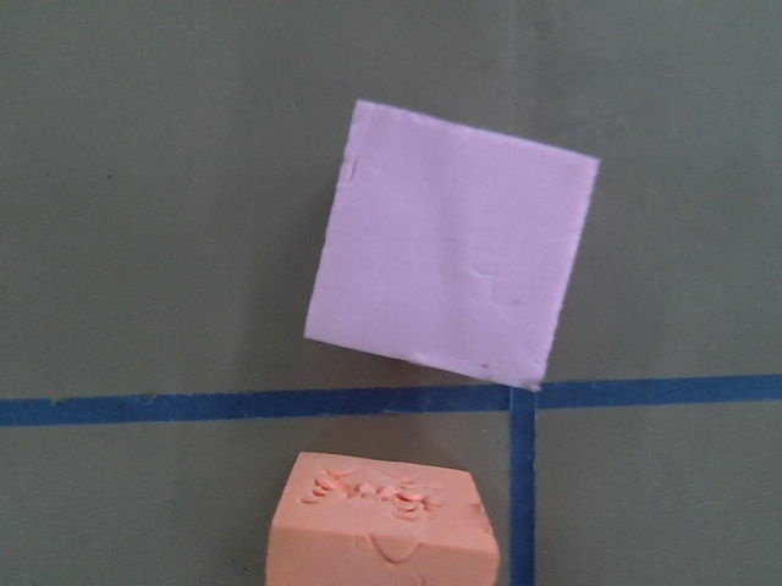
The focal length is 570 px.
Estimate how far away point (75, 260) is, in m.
0.196
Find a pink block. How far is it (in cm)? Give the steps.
Location: (450, 263)
Edges: (329, 218), (569, 274)
Size in pixels = √((569 - 329)² + (274 - 218)²) = 246 px
True size ≈ 6.2 cm
Depth = focal length × true size / size in pixels = 570 × 6.2 / 246 = 14.4 cm
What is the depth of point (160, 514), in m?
0.203
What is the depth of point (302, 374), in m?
0.202
